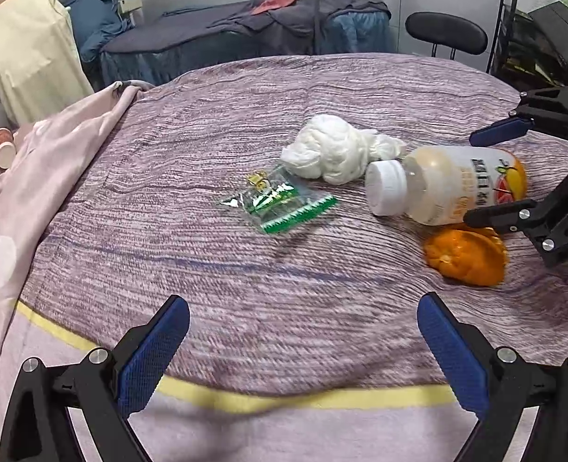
Q: Can you tell how far the wrapper seen at (280, 201) is from the camera?
A: 20.1 cm.
Q: Can you tell how far the black chair seen at (445, 31) is from the camera?
A: 70.0 cm.
Q: Can you tell how far the spot at (166, 122) is from the camera?
A: 35.7 cm.
Q: Can you tell how far the spot at (297, 209) is from the camera?
A: 19.0 cm.
Q: Can you tell how far the spot at (280, 295) is from the camera?
A: 16.7 cm.
Q: Can you tell how far the spot at (291, 44) is from the camera?
A: 64.3 cm.
